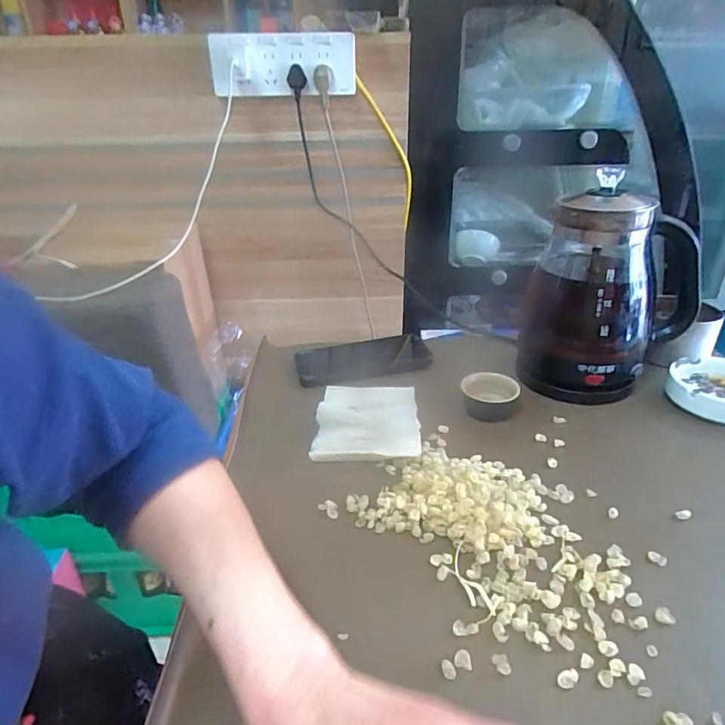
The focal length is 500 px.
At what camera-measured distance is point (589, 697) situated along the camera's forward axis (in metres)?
0.284

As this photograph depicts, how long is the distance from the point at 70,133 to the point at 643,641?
105.3cm

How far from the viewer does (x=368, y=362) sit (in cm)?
63.2

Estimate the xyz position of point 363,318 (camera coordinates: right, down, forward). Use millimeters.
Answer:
(2, -95, 1083)

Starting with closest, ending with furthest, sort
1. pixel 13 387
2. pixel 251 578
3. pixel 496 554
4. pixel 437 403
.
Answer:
pixel 13 387, pixel 251 578, pixel 496 554, pixel 437 403

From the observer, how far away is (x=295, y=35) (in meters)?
0.770

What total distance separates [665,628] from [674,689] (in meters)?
0.040

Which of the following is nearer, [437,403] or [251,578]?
[251,578]

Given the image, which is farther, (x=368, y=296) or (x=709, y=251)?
(x=709, y=251)

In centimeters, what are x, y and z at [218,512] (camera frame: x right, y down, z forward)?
(-8.5, 8.9, 29.8)

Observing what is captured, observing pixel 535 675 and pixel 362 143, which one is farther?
pixel 362 143

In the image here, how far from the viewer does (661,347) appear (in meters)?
0.595

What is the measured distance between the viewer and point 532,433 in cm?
49.8

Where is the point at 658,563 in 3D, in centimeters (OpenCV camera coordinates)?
(21.1, 14.4, 36.0)

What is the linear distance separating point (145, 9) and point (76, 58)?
1121mm

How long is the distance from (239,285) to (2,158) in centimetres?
44.2

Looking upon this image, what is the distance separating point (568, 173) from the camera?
1044mm

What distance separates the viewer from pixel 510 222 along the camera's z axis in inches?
60.28

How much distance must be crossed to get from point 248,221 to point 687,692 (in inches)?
35.08

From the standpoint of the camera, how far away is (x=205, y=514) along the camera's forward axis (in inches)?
11.54

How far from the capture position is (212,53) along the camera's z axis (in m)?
0.777

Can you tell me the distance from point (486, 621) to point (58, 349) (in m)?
0.300

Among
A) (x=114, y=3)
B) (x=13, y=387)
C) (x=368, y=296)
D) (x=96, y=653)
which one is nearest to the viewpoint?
(x=13, y=387)
